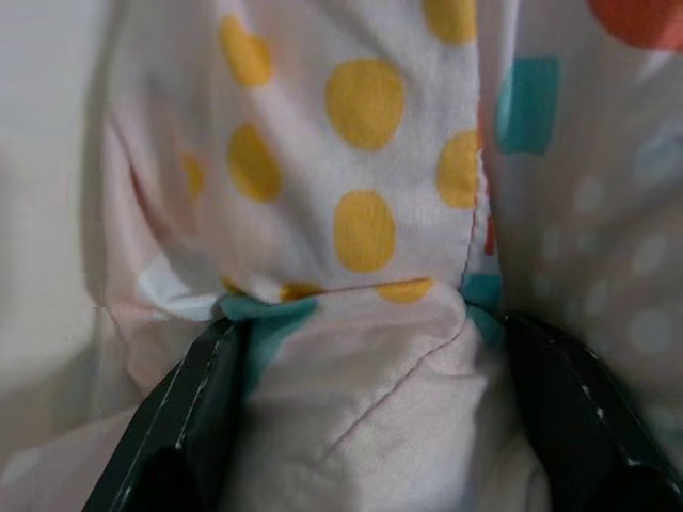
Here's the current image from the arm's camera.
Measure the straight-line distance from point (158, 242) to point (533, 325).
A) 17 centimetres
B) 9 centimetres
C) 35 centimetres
B) 9 centimetres
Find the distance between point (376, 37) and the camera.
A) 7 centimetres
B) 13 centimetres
A) 7 centimetres
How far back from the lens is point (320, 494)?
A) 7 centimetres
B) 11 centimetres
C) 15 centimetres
A) 7 centimetres
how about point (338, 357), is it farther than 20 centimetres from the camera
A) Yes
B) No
B) No
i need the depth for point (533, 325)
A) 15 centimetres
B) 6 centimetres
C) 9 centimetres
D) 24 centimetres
C) 9 centimetres
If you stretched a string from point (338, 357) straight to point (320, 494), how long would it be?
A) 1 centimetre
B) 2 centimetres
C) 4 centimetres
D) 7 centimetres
B) 2 centimetres
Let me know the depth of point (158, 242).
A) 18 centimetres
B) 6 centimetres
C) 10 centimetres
C) 10 centimetres
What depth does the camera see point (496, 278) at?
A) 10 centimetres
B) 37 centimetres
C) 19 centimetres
A) 10 centimetres
